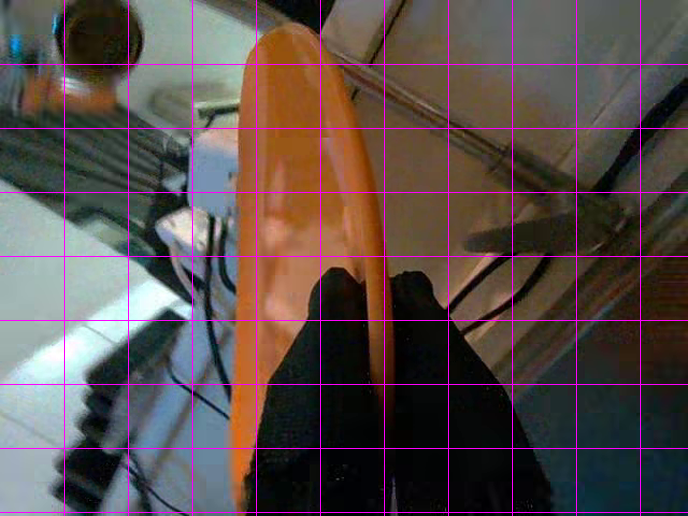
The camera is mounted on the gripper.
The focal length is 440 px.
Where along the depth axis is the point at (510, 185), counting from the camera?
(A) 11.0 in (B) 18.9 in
(A) 11.0 in
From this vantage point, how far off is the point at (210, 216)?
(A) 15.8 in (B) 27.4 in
(A) 15.8 in
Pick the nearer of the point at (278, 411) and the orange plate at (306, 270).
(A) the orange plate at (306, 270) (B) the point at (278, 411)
(B) the point at (278, 411)
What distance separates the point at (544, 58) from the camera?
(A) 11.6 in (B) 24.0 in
(A) 11.6 in
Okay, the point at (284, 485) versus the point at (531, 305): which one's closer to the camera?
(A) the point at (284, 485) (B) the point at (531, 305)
(A) the point at (284, 485)
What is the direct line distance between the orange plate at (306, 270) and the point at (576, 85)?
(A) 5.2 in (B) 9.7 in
(B) 9.7 in
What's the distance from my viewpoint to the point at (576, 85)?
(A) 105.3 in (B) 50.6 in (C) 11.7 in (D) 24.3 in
(C) 11.7 in
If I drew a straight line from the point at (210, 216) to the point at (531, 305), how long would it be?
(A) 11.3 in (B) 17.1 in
(A) 11.3 in
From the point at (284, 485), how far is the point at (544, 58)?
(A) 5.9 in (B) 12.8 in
(B) 12.8 in
